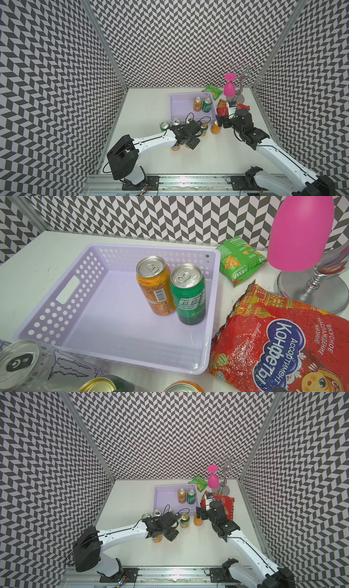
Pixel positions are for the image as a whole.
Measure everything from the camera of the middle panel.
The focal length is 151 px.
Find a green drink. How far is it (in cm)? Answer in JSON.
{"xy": [188, 297], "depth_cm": 25.9}
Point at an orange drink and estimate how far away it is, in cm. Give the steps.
Position in the image: (156, 288)
Edges: (150, 256), (158, 315)
Apparent span = √((158 - 150)² + (315 - 256)²) = 60 px
True span ≈ 12.2 cm
Distance = focal length × true span / apparent span = 151 × 12.2 / 60 = 30.7 cm
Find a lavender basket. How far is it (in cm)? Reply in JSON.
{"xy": [37, 327], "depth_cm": 29.9}
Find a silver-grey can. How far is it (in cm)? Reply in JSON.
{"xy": [37, 365], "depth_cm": 16.7}
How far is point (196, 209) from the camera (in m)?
0.422
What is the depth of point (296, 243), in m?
0.221
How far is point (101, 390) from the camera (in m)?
0.175
